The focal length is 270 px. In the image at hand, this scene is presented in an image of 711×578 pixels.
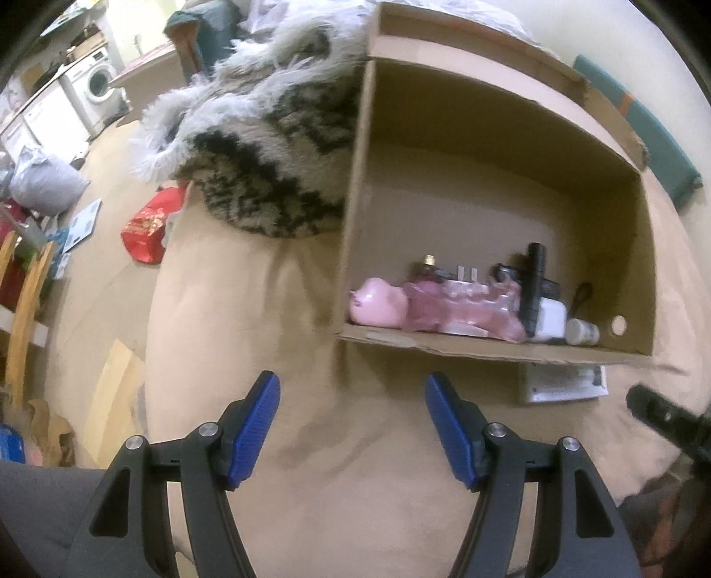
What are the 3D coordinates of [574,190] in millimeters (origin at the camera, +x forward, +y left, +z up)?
(215, -253, 128)

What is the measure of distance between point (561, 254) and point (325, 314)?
10.02 inches

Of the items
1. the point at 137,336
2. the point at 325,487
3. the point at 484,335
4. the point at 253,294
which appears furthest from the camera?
the point at 137,336

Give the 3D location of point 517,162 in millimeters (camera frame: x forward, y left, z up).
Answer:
(210, -164, 140)

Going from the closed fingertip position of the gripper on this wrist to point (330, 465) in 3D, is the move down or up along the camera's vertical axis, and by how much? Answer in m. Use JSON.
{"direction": "down", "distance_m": 0.083}

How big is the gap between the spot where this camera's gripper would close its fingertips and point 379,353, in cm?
7.9

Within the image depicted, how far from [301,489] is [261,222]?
0.746 feet

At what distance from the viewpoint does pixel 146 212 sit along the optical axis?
719 mm

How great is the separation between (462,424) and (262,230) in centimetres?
23.0

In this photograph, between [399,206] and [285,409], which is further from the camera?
[399,206]

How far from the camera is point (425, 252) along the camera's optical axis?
227 millimetres

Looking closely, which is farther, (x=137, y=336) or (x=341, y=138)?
(x=137, y=336)

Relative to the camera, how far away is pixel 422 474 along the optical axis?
172 mm

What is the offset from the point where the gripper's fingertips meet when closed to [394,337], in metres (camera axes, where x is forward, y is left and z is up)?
(0.004, -0.021, 0.018)

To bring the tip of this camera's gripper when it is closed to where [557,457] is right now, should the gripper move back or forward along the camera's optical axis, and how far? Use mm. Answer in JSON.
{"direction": "back", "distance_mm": 76}

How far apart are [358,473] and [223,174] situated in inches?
10.98

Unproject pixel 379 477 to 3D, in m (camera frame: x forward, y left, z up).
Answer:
(0.170, -0.019, -0.127)

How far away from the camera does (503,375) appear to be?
0.203 meters

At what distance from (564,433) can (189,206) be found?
467mm

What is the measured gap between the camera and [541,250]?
0.206m

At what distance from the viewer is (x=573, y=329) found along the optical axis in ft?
0.678

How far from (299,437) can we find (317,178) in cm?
20.0

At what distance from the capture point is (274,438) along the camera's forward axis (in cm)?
17.8

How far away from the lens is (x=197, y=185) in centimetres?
23.5

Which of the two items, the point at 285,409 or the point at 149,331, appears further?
the point at 149,331

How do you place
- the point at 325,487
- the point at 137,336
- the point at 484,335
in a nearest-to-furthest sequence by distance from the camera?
1. the point at 325,487
2. the point at 484,335
3. the point at 137,336

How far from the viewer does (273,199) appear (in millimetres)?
229
